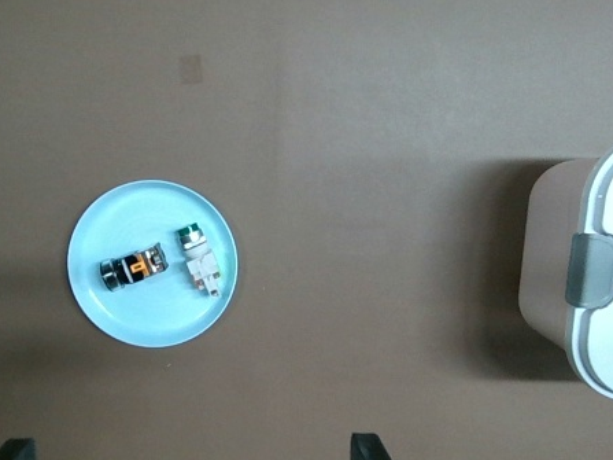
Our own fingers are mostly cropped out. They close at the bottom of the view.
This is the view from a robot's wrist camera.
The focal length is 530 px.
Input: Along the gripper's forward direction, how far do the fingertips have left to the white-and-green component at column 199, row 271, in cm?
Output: Estimated 39.9 cm.
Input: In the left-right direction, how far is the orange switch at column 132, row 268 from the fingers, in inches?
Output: I'd say 3.7 in left.
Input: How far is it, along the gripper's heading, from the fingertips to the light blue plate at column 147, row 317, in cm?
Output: 43.0 cm forward.
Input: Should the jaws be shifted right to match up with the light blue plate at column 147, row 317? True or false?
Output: False
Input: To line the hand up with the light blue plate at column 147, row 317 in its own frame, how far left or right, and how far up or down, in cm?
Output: Move the gripper 8.4 cm left and 5.7 cm down.
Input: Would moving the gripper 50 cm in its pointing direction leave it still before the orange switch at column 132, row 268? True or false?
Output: False
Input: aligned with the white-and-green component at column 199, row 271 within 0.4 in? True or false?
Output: False
